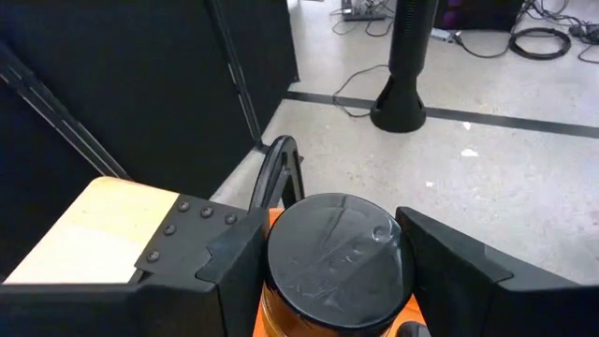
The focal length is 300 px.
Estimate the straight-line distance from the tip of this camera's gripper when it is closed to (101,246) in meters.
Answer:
0.214

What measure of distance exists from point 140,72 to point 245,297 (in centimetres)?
85.5

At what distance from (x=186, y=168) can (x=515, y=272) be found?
1059 mm

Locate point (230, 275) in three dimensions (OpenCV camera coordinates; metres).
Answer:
(-0.016, 0.023, 0.068)

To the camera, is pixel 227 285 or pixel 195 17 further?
pixel 195 17

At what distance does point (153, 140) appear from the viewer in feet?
2.883

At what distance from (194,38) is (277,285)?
0.970m

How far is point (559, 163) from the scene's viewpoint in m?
1.177

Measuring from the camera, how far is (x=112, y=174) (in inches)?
31.48

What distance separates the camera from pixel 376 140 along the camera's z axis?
4.455ft

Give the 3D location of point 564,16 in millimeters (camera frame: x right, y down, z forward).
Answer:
(1536, -906, 1757)

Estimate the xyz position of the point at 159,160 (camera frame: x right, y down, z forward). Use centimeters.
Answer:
(-43.4, -3.3, 92.1)

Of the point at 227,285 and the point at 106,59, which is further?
the point at 106,59

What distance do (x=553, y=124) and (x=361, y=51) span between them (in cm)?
103.3

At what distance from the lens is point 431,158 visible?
1.263 m

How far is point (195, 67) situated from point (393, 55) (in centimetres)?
74.7

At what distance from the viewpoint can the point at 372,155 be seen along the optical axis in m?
1.309

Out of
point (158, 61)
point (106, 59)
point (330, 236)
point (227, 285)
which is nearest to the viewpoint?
point (227, 285)

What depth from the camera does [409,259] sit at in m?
0.090

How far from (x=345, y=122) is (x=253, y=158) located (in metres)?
0.477

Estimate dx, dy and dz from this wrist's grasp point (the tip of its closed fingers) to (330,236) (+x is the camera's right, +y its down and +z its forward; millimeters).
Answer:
(-1, 1, -15)

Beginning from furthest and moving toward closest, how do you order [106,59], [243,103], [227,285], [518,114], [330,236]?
[518,114] → [243,103] → [106,59] → [330,236] → [227,285]

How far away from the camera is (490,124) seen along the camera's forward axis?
4.389 feet

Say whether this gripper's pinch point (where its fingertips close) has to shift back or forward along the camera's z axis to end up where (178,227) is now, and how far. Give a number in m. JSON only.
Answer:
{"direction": "forward", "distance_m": 0.101}

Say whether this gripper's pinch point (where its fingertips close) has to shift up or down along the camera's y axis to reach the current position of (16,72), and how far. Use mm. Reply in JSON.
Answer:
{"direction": "up", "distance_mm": 204}

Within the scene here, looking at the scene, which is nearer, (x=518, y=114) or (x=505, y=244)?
(x=505, y=244)

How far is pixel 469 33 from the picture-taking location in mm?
1805
